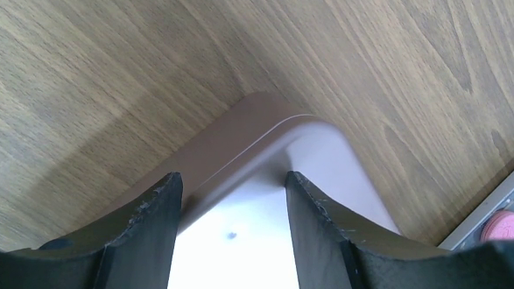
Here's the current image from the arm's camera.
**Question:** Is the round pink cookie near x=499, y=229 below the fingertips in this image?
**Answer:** Yes.

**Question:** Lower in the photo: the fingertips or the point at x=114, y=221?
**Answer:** In the photo, the point at x=114, y=221 appears lower than the fingertips.

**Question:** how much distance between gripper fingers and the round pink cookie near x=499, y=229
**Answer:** Distance is 12.1 inches.

